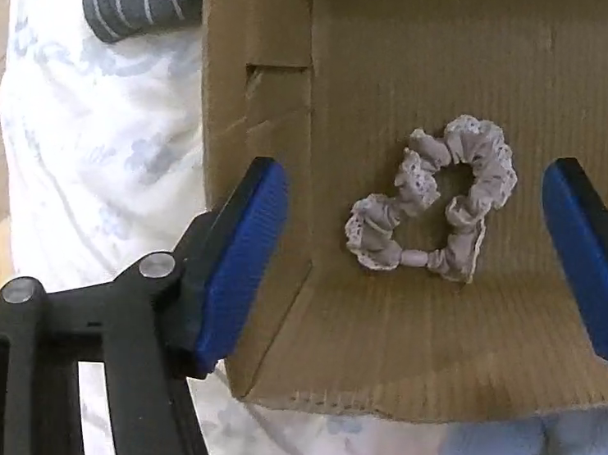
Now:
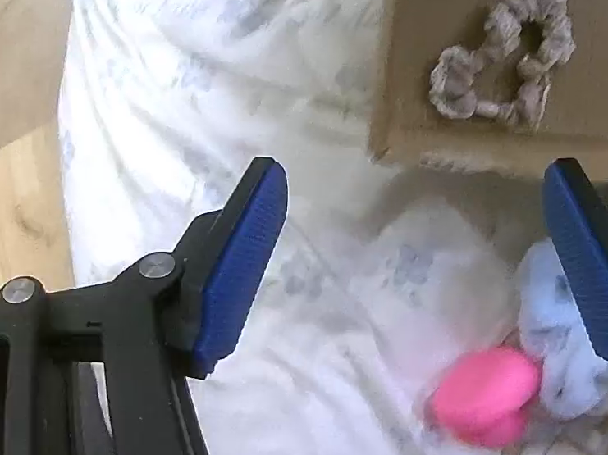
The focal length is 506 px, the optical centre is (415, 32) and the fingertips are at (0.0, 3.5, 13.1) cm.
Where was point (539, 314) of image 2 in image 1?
out of view
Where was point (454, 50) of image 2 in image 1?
[368, 202]
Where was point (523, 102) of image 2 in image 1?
[452, 254]
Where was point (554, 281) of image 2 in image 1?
out of view
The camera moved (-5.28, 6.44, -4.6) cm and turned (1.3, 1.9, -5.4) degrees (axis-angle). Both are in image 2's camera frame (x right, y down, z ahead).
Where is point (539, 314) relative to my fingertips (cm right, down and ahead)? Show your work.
In image 1: out of view, so can't triangulate
Estimated depth ≈ 16.9 cm
Right of the camera ≈ 4.8 cm
Down from the camera ≈ 10.9 cm
Offset = (right, down, depth) - fingertips = (4.8, 10.9, 16.9) - (0.0, 3.5, 13.1) = (4.8, 7.4, 3.8) cm
If I closed now, would that point be between the fingertips? no
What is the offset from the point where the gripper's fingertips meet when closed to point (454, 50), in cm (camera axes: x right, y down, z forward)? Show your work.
In image 1: (368, 202)
Lens distortion: small
Corrected for the turn = (368, 202) rotated by (-1.3, -1.9, 5.4) degrees = (334, 210)
Parallax in y = 210 - 50 = 160 px
Pixels from centre = 210 - 32 = 178 px
Depth = (focal length · move down - pixels from centre · move ahead) / parallax = (506 · 6.44 - 178 · (-4.6)) / 160 = (3258.64 - (-818.8)) / 160 = 4077.44 / 160 = 25.5 cm
Right of the camera = (x - centre x) · depth / focal length = (454 - 415) · 25.5 / 506 = 2.0 cm
Down from the camera = (y - centre y) · depth / focal length = (50 - 32) · 25.5 / 506 = 0.9 cm
Offset = (right, down, depth) - fingertips = (2.0, 0.9, 25.5) - (0.0, 3.5, 13.1) = (2.0, -2.6, 12.4) cm
If I closed now, would that point be between the fingertips? no
